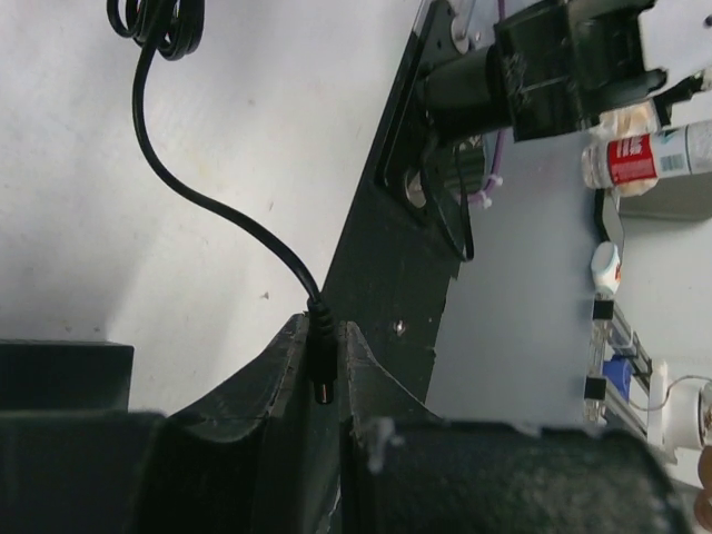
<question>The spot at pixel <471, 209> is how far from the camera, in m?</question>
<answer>Around 0.445 metres.</answer>
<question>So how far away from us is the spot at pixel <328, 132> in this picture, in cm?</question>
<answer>31.0 centimetres.</answer>
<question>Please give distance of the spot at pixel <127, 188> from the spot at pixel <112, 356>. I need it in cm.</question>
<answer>Close to 7.7 centimetres.</answer>
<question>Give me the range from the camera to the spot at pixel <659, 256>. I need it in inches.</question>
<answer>It's roughly 83.5 inches from the lens.</answer>
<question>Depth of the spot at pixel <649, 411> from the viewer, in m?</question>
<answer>Maybe 0.840 metres.</answer>
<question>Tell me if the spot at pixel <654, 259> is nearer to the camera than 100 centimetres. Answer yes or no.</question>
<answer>No.</answer>
